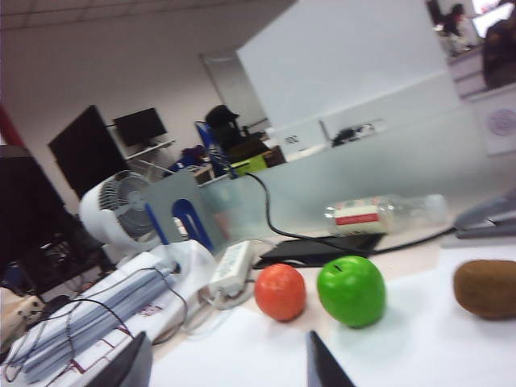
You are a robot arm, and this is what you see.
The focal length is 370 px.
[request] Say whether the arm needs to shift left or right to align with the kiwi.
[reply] right
